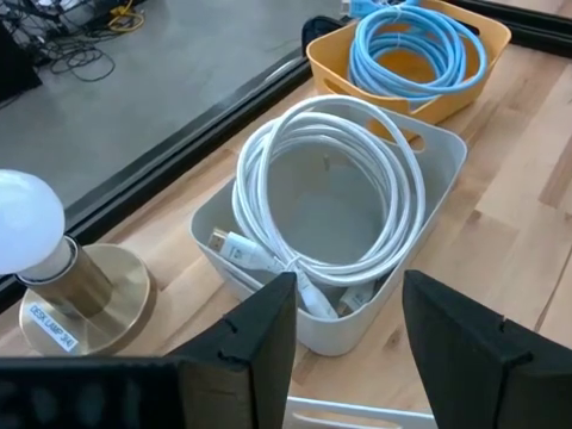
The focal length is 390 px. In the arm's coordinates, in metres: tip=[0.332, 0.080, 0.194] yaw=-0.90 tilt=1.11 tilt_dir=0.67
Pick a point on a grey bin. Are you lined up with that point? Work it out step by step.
Grey bin: pixel (436, 161)
Going straight down, the gripper lands at: (337, 414)
Offset right in the image ≈ 0.095 m
Offset up in the image ≈ 0.207 m
Image right, in the arm's axes = (cos(yaw), sin(yaw)) = (cos(-0.90), sin(-0.90)) = (0.622, -0.783)
Image up, in the arm's axes = (-sin(yaw), cos(yaw)) = (0.783, 0.622)
Move = offset right × image right + offset up × image up = 0.095 × (0.622, -0.783) + 0.207 × (0.783, 0.622) = (0.221, 0.054) m
Target = tip + move = (0.332, 0.080) + (0.221, 0.054) = (0.553, 0.134) m
Distance to move = √(0.221² + 0.054²) = 0.228 m
Lined up (within 0.02 m)? 0.228 ≥ 0.02, so no
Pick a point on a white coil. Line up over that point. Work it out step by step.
White coil: pixel (329, 179)
Going straight down, the gripper lands at: (337, 414)
Offset right in the image ≈ 0.003 m
Offset up in the image ≈ 0.239 m
Image right, in the arm's axes = (cos(yaw), sin(yaw)) = (cos(-0.90), sin(-0.90)) = (0.622, -0.783)
Image up, in the arm's axes = (-sin(yaw), cos(yaw)) = (0.783, 0.622)
Move = offset right × image right + offset up × image up = 0.003 × (0.622, -0.783) + 0.239 × (0.783, 0.622) = (0.189, 0.146) m
Target = tip + move = (0.332, 0.080) + (0.189, 0.146) = (0.521, 0.226) m
Distance to move = √(0.189² + 0.146²) = 0.239 m
Lined up before the move (within 0.02 m)? 0.239 ≥ 0.02, so no
